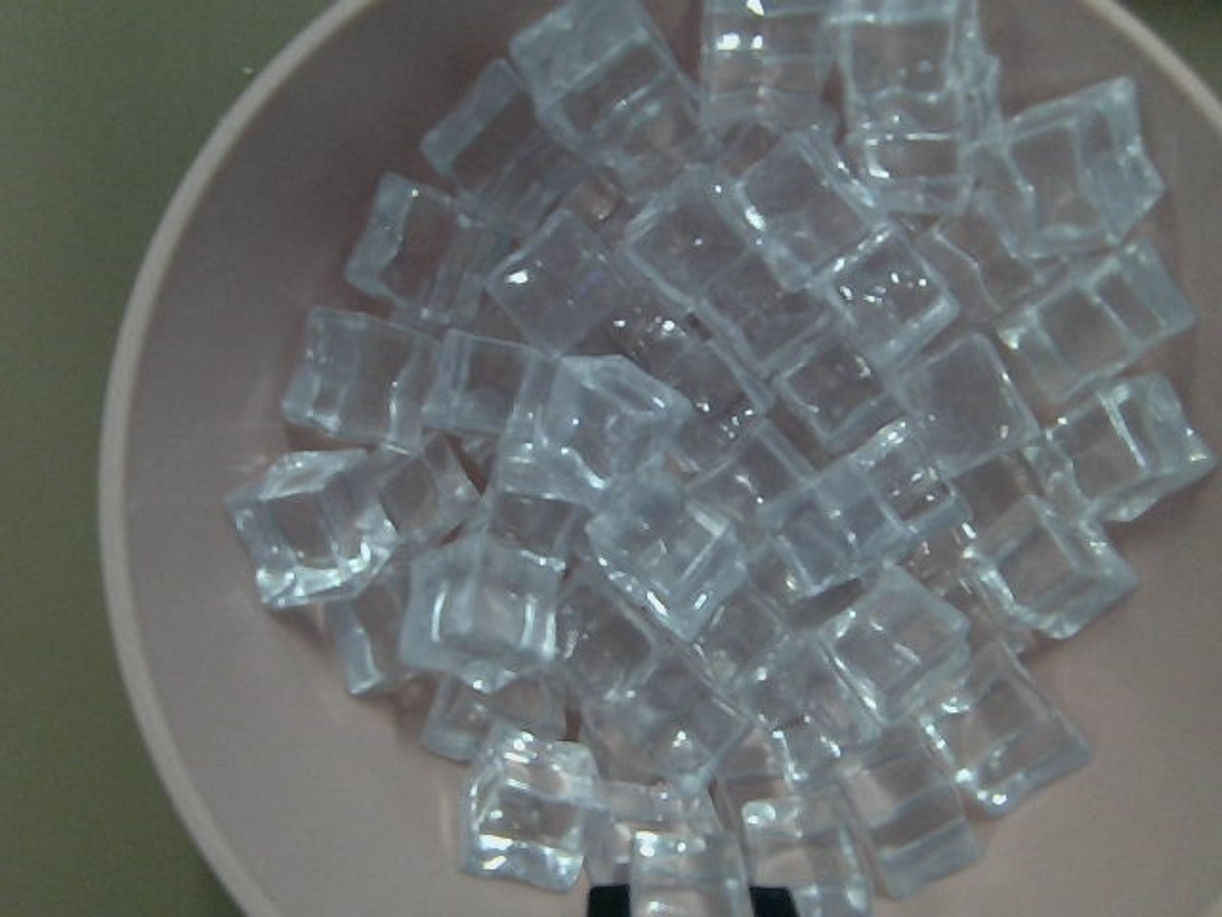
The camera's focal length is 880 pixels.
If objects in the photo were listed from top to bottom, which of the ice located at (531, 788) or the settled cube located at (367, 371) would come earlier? The settled cube
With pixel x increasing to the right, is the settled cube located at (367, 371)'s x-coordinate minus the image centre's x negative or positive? Negative
